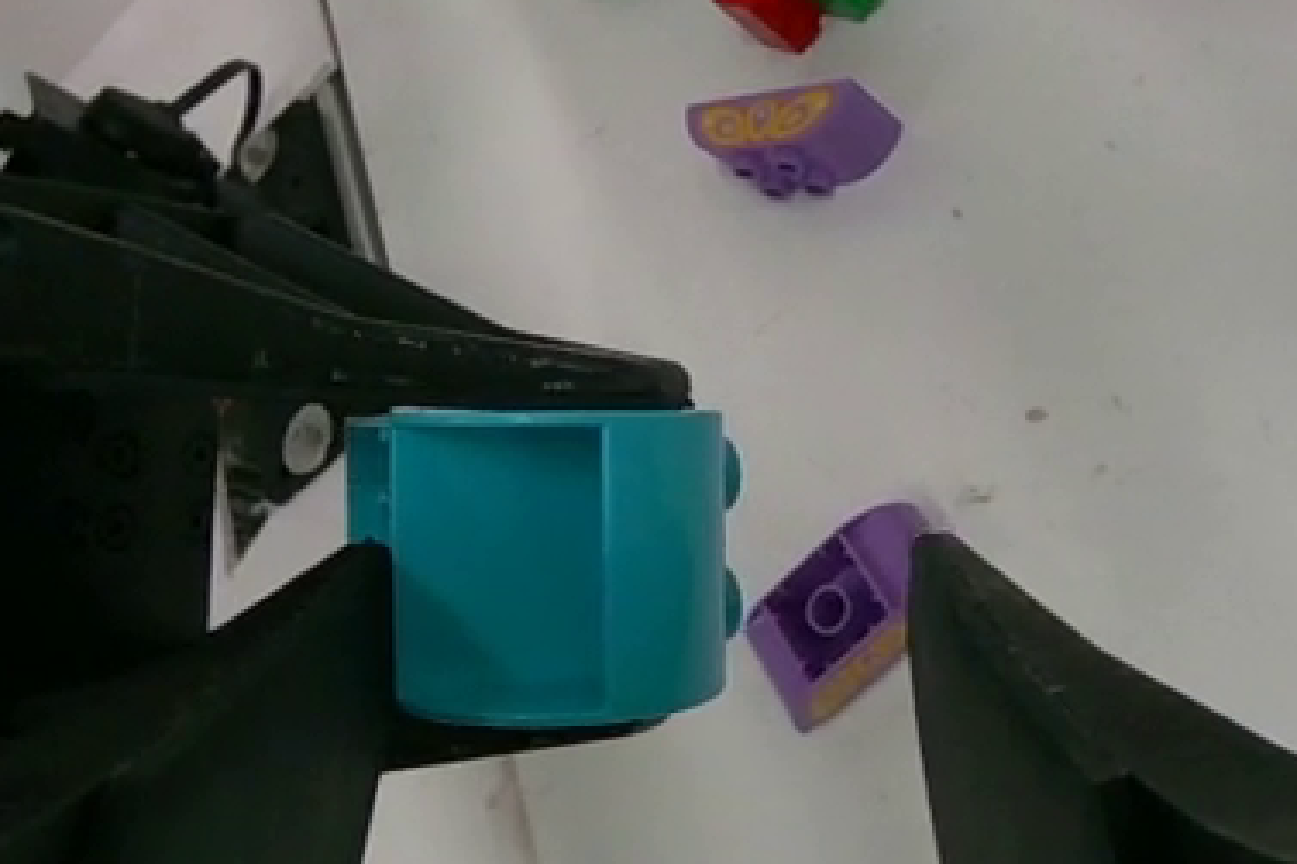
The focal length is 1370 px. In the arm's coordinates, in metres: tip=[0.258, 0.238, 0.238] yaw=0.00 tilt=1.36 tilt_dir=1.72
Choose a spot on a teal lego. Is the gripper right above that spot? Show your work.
Teal lego: at (562, 586)
Spot straight below the gripper: (654, 567)
Gap right in the image ≈ -0.002 m
Gap up in the image ≈ -0.005 m
Image right, in the arm's axes = (cos(yaw), sin(yaw)) = (cos(0.00), sin(0.00)) = (1.000, 0.000)
Image up, in the arm's axes = (-sin(yaw), cos(yaw)) = (0.000, 1.000)
Move = gap right × image right + gap up × image up = -0.002 × (1.000, 0.000) + (-0.005) × (0.000, 1.000) = (-0.002, -0.005) m
Target = tip + move = (0.258, 0.238) + (-0.002, -0.005) = (0.256, 0.233) m
Distance to move = √((-0.002)² + (-0.005)²) = 0.005 m
Lined up (within 0.02 m)? 0.005 < 0.02, so yes
